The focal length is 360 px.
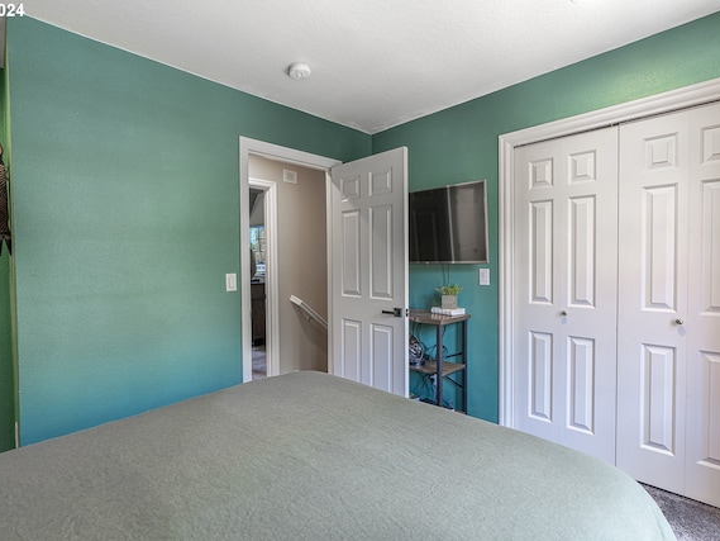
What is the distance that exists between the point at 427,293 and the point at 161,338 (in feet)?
6.10

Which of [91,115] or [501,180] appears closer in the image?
[91,115]

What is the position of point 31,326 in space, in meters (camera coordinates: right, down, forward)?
(-1.51, 0.26, 1.73)

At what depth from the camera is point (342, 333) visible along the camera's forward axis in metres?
3.00

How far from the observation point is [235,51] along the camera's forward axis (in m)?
2.01

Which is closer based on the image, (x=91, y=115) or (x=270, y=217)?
(x=91, y=115)

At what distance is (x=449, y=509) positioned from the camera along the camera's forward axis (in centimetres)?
75

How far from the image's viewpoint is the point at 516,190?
2.37 m

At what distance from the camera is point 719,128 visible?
5.55 feet

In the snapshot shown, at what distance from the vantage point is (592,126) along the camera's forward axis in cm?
205

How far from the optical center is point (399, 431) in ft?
3.68

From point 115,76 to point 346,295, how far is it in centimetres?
196

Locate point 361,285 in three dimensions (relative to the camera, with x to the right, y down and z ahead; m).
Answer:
(0.01, 0.12, 2.81)

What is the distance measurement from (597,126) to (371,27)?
1383mm

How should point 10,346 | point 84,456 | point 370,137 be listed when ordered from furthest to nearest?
point 370,137 → point 10,346 → point 84,456

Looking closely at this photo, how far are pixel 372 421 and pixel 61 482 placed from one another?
0.82 meters

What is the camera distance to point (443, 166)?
2.74 meters

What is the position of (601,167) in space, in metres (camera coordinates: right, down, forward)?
(1.39, -0.59, 2.03)

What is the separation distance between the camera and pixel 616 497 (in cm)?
81

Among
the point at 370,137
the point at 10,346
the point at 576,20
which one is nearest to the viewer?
the point at 576,20

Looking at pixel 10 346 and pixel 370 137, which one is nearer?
pixel 10 346

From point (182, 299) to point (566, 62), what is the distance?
8.71ft

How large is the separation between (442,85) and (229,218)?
1650 mm
